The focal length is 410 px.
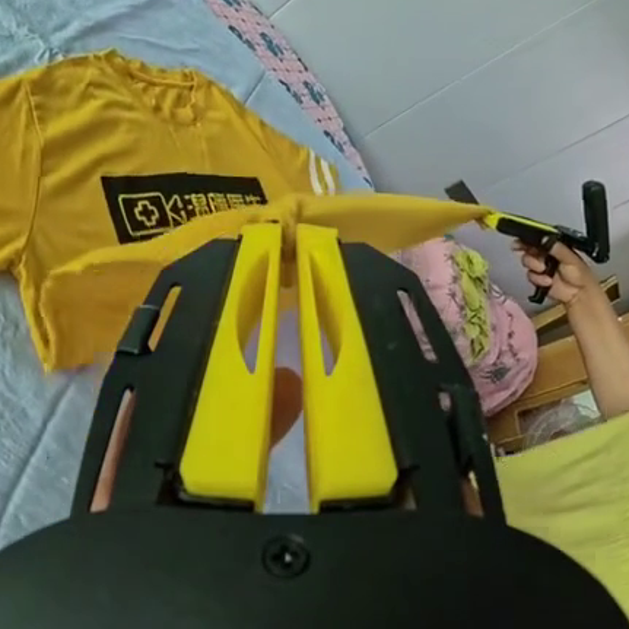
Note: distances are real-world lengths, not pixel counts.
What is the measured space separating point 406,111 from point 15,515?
1859 mm

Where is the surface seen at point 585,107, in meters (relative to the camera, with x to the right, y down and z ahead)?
(1.310, -0.901, 1.544)

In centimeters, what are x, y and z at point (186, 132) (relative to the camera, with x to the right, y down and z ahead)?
(-25.4, -35.4, 73.3)

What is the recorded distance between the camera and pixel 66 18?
544 millimetres

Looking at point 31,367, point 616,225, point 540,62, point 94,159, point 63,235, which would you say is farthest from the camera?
point 616,225

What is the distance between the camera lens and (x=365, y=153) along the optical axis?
1.855 metres

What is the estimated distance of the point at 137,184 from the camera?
0.606 m

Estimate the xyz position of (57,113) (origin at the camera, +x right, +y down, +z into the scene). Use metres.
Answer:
(-0.396, -0.295, 0.503)

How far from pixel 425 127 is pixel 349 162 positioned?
627 millimetres

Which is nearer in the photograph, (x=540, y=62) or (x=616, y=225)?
(x=540, y=62)

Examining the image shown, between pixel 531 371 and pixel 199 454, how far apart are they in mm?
3015

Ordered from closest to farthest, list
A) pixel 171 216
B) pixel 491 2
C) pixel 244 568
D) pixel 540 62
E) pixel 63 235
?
pixel 244 568
pixel 63 235
pixel 171 216
pixel 491 2
pixel 540 62

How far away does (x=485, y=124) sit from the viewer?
1686 mm

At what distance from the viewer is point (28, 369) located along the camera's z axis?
15.98 inches

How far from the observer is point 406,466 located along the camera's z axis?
0.228 feet

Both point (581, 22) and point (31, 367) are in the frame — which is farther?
point (581, 22)

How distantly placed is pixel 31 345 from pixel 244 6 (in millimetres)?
1340

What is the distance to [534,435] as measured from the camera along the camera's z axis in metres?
2.699

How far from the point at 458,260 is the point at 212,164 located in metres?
1.562

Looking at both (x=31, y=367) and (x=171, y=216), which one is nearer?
(x=31, y=367)

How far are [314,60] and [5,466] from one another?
1.646 m

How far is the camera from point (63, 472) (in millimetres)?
406

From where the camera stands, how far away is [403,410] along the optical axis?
76 millimetres
